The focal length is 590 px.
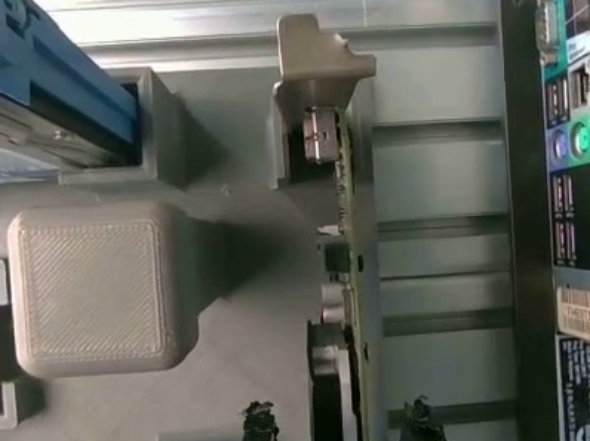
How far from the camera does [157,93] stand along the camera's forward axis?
0.678 feet

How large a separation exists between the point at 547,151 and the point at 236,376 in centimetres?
15.2

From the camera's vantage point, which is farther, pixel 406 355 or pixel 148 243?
pixel 406 355

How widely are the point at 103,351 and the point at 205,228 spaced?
0.126m

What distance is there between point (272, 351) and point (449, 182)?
0.102 m

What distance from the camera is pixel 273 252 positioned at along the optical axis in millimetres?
238

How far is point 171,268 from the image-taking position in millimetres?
98

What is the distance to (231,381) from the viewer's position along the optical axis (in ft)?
0.774

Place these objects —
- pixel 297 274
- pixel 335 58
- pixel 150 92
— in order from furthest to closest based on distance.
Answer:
pixel 297 274
pixel 150 92
pixel 335 58

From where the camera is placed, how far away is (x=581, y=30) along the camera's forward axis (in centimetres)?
19.6

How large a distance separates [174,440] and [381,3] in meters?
0.199

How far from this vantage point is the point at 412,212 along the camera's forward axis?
0.798 feet

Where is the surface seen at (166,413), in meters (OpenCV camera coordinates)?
(-0.052, 0.079, 0.235)

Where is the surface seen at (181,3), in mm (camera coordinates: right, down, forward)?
(-46, -89, 246)

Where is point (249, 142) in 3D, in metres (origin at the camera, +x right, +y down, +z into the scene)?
(-0.018, -0.031, 0.239)

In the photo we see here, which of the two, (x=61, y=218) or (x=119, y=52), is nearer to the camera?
(x=61, y=218)

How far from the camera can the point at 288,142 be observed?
20.6cm

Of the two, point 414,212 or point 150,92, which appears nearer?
point 150,92

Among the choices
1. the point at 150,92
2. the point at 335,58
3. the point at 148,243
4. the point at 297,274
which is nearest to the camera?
the point at 148,243

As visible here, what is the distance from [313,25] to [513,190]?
0.457ft

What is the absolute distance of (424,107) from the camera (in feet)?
0.801

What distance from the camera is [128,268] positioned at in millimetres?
96

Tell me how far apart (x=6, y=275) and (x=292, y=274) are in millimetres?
110
